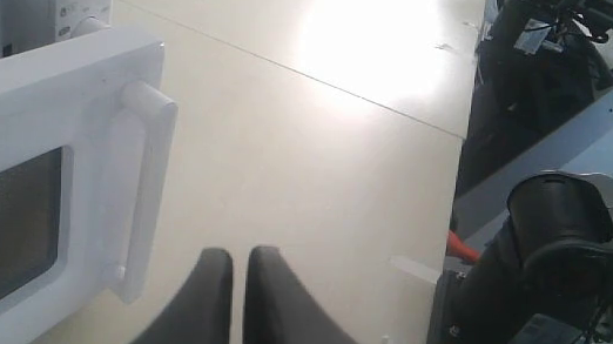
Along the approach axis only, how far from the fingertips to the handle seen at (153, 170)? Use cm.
25.4
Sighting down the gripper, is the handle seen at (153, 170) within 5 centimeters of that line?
no
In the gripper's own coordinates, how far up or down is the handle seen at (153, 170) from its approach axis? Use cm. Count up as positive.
-7.2
